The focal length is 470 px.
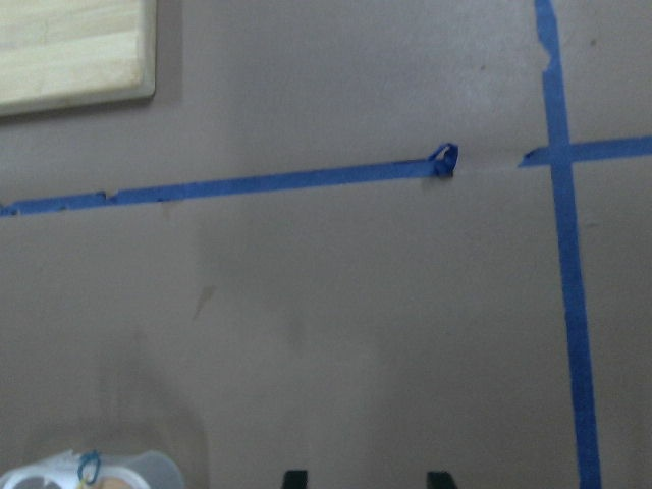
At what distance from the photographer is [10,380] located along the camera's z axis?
0.296m

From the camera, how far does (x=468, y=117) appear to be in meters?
0.246

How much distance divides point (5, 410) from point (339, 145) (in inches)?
10.47

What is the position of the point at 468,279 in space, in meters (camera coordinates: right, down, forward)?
(0.072, 0.019, 0.241)

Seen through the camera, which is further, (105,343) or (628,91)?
(105,343)

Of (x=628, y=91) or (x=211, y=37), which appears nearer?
(x=628, y=91)

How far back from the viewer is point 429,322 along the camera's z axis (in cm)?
24.4

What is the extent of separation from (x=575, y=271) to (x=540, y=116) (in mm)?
80

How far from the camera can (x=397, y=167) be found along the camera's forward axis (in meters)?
0.254

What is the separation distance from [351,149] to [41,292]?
213mm

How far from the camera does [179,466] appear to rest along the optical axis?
10.58 inches

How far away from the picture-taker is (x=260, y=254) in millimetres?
266

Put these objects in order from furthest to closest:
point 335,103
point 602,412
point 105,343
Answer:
1. point 105,343
2. point 335,103
3. point 602,412

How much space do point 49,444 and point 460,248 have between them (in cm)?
27.1

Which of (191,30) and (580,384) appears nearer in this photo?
(580,384)

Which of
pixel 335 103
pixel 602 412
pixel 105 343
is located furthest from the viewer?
pixel 105 343

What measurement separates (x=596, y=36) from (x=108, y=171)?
0.923 ft

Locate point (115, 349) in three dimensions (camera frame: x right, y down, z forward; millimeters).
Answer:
(-126, 64, 281)

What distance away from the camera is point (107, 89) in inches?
11.24

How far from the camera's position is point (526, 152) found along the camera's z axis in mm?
239

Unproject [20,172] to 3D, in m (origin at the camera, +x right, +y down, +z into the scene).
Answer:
(-0.198, -0.046, 0.304)

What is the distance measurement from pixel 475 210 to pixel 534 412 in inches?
4.08

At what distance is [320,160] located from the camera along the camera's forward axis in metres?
0.262
